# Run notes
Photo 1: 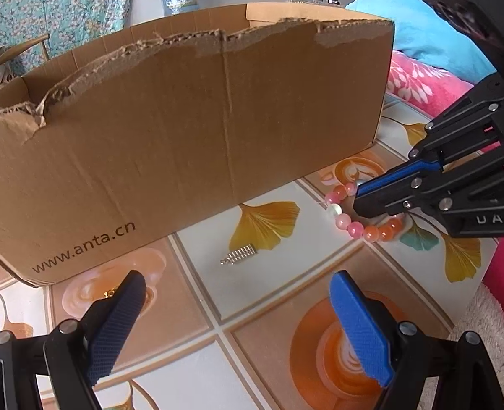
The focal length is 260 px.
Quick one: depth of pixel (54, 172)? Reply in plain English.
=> About 9.1 cm from the camera.
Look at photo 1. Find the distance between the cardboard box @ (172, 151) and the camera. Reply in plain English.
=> The camera is 12.0 cm from the cardboard box @ (172, 151).
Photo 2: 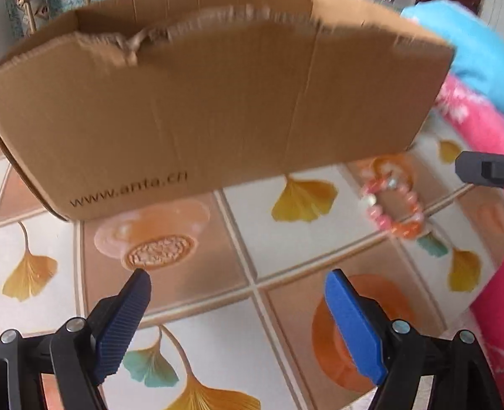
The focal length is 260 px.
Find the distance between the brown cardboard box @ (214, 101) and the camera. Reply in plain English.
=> Approximately 11.4 cm.
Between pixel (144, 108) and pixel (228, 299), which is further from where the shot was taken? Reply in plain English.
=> Pixel (228, 299) is more distant.
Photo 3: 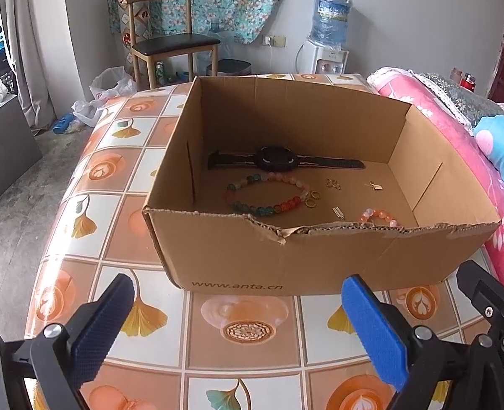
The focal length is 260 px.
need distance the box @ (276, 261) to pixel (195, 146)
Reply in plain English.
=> 16.8 cm or so.
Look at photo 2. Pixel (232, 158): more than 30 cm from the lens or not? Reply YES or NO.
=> NO
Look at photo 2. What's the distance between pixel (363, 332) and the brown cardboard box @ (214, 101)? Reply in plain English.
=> Just about 11.4 cm.
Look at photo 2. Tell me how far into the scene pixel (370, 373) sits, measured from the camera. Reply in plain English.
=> 6.3 cm from the camera.
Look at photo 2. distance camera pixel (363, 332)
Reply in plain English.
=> The camera is 7.5 cm from pixel (363, 332).
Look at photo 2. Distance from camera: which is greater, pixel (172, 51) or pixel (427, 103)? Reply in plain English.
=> Pixel (427, 103), I'd say.
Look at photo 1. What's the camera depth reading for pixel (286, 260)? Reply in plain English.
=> Around 14.1 cm.
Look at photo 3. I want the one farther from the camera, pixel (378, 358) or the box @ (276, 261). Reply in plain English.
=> The box @ (276, 261).
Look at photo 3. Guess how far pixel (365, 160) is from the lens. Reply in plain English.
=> I'd say 37.6 cm.
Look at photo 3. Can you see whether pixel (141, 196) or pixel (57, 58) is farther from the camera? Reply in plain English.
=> It's pixel (57, 58).
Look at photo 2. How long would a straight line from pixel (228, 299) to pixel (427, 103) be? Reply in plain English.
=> Roughly 20.8 cm.
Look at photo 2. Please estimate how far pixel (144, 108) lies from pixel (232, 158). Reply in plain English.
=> approx 6.2 cm
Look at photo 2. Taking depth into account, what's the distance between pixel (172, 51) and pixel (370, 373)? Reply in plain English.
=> That's roughly 13.4 cm.
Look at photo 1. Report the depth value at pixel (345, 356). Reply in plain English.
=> Maybe 10.1 cm.
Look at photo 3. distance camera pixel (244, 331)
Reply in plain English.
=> 20.3 cm or so.
